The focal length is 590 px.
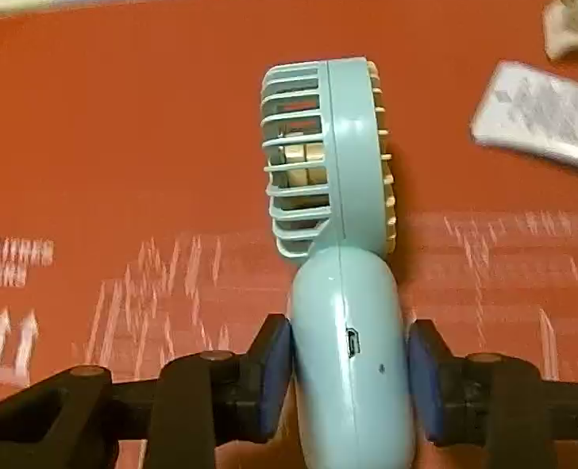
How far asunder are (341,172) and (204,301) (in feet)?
0.26

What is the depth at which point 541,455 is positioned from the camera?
70mm

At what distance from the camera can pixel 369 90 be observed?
15.1 cm

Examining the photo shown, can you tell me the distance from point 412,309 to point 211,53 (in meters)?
0.15

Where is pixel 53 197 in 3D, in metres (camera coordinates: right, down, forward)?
(-0.099, -0.014, 0.235)

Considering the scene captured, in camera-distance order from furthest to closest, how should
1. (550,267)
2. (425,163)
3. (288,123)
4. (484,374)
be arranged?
1. (425,163)
2. (550,267)
3. (288,123)
4. (484,374)

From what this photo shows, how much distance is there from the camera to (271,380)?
119mm

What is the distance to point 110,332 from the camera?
0.20 m

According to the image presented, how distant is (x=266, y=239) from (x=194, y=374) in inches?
4.41

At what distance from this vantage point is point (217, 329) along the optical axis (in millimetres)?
198

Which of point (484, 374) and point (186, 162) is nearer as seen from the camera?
point (484, 374)

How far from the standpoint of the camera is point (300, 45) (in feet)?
0.84

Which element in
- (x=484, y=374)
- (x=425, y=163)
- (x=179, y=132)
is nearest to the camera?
(x=484, y=374)

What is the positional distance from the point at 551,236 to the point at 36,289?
19.2cm

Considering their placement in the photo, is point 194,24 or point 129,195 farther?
point 194,24

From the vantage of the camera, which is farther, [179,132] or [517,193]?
[179,132]

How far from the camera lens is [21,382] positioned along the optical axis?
7.76 inches

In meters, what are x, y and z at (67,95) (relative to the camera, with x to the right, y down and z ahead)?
(-0.106, -0.064, 0.263)

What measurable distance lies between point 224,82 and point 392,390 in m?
0.16

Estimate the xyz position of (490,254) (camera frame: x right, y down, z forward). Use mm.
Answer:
(69, 7, 196)

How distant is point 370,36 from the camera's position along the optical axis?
253 mm

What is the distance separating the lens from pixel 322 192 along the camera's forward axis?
0.15 m
